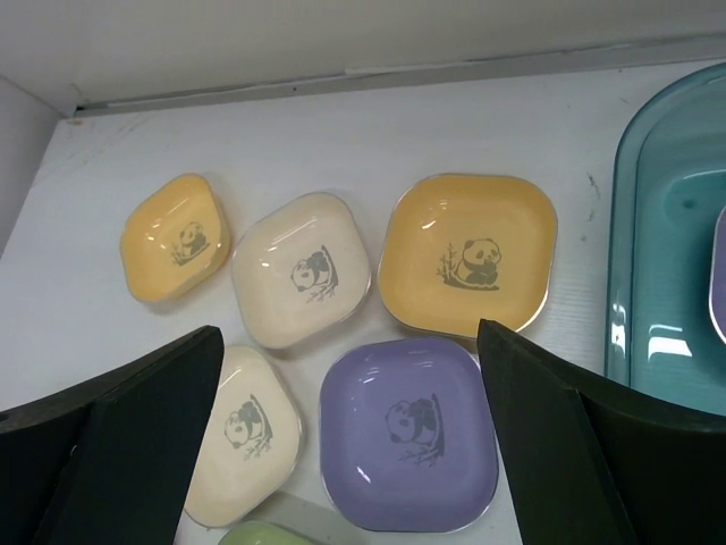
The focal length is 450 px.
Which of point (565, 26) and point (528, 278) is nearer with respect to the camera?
point (528, 278)

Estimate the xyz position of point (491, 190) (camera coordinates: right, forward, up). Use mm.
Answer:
(111, 394, 75)

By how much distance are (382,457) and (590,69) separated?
40.1 centimetres

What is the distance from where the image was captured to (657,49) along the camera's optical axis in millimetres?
401

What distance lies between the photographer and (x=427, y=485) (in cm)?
36.1

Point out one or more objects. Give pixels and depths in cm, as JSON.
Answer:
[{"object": "bin", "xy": [669, 227], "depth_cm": 34.9}, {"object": "purple plate", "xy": [408, 437], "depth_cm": 37.8}]

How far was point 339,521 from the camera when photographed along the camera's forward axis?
0.38 metres

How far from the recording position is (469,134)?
17.47 inches

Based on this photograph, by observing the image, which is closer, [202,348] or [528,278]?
[202,348]

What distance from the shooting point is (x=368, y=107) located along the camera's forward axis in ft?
1.65

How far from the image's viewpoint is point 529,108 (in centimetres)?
42.7

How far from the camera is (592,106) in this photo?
0.40 meters

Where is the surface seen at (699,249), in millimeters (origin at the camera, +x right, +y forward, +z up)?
(255, 338, 20)

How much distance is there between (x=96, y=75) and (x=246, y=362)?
52.1 cm

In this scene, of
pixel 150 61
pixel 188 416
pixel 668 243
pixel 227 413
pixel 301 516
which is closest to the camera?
pixel 188 416

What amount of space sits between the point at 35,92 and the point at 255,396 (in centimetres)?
69.9

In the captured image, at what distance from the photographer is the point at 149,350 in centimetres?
52.1

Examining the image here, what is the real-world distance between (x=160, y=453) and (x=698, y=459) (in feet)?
0.34
